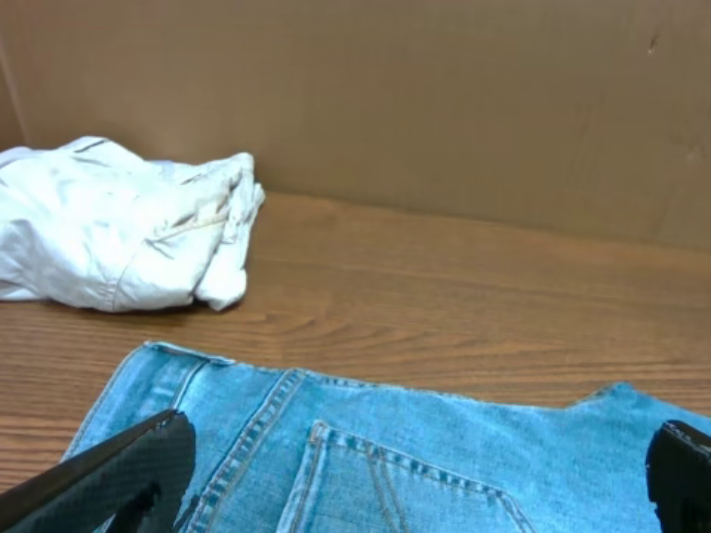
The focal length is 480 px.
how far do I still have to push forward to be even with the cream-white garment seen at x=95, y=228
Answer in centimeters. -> 26.5 cm.
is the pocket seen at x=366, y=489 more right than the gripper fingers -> No.
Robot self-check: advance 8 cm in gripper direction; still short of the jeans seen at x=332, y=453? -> Yes.
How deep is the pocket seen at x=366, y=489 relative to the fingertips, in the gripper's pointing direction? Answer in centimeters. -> 10.6 cm.
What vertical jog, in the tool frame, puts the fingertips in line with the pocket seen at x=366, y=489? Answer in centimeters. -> Down: 14.5 cm.
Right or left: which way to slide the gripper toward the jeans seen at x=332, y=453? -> Left.
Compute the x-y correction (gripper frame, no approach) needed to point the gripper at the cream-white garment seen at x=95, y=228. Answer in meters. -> Left: 0.251 m; down: 0.060 m.
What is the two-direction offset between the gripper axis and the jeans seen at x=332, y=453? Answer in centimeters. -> Left: 5.3 cm; down: 14.1 cm.
